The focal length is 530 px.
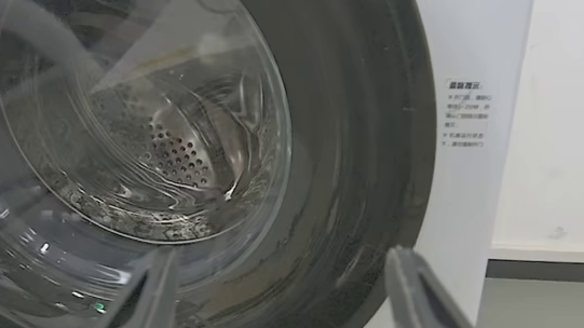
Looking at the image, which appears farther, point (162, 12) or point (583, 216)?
point (583, 216)

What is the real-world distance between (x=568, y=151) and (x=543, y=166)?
0.046 m

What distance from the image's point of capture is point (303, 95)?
0.372m

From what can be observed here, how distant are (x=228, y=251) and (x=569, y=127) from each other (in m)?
0.732

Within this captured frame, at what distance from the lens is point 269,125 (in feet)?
1.371

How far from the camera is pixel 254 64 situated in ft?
1.334

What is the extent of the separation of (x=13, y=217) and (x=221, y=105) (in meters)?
0.226

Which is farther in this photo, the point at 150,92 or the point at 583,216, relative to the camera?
the point at 583,216

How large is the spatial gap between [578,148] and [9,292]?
2.981 ft

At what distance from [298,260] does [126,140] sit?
19.6 centimetres

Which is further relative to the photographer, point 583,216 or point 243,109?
point 583,216

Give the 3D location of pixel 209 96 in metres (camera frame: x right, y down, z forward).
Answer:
(-0.069, -0.055, 0.449)

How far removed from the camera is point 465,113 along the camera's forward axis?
1.272ft

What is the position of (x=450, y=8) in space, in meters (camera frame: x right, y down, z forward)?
(0.102, -0.101, 0.368)

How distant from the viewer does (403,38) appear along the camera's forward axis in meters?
0.334

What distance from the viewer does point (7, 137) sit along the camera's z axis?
47.9cm

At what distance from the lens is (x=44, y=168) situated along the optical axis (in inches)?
19.64

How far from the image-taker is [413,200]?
0.359m

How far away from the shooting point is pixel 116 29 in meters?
0.438

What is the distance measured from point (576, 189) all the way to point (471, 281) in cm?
66.8

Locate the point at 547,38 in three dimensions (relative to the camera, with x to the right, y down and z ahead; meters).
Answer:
(0.406, -0.198, 0.896)
